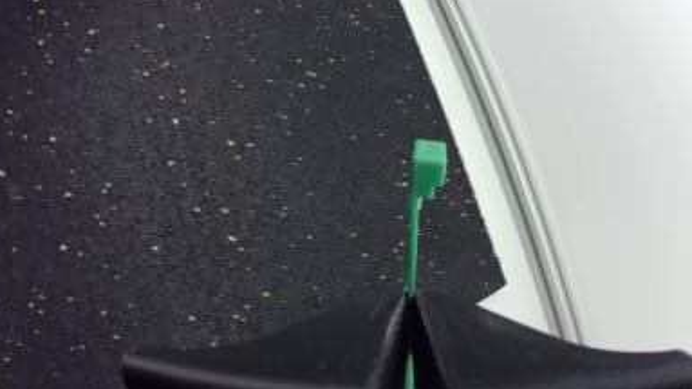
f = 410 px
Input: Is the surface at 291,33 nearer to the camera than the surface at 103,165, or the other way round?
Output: the surface at 103,165
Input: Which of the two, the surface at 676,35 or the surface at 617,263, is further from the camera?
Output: the surface at 617,263
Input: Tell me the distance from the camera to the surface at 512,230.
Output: 22.8 in
